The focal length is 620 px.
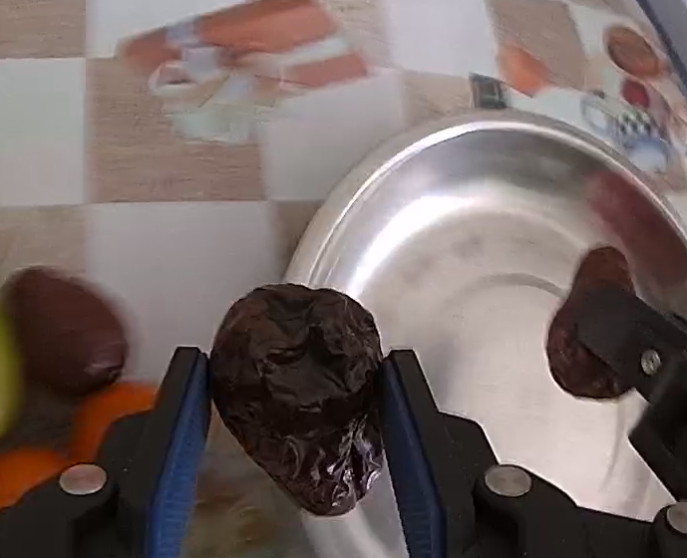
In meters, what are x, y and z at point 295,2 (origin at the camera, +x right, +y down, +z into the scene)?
(-0.019, -0.118, 0.243)

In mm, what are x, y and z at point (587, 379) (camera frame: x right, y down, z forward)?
(67, 29, 158)

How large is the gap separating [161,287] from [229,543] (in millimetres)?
86

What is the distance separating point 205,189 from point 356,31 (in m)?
0.10

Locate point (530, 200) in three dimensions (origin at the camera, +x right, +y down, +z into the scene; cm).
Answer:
(8.3, -3.3, 25.9)

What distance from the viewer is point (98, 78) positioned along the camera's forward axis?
0.20 metres

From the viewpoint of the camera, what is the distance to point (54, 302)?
155 mm

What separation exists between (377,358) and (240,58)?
0.15 m

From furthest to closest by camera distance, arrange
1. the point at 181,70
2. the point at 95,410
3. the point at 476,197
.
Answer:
the point at 476,197
the point at 181,70
the point at 95,410

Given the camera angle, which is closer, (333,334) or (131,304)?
(333,334)

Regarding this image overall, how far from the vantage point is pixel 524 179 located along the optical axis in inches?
9.98

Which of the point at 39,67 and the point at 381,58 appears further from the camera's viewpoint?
the point at 381,58

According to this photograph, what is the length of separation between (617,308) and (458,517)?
0.09m

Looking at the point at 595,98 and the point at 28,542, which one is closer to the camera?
the point at 28,542

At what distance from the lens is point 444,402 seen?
22.2 cm

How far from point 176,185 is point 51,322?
0.07m

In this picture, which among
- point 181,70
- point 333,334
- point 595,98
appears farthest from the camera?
point 595,98

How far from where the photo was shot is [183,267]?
200 mm

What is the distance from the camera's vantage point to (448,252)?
0.788 ft

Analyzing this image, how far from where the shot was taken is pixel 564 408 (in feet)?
0.79

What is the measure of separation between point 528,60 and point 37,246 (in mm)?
246

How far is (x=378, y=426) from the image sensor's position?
120 mm

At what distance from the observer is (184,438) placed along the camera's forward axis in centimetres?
9.3
